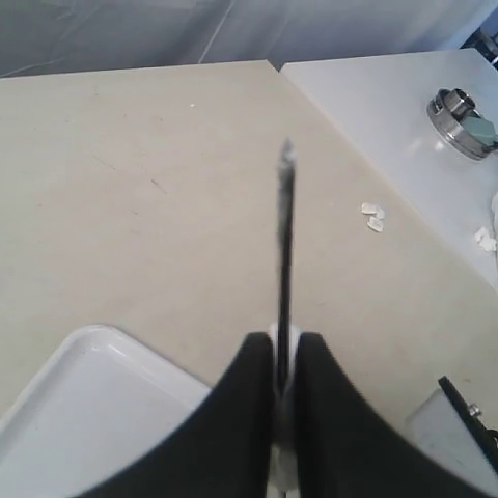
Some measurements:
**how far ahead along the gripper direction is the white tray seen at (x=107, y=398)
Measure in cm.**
24.3 centimeters.

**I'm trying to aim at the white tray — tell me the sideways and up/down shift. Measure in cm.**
Left by 14.3 centimeters; down by 20.8 centimeters.

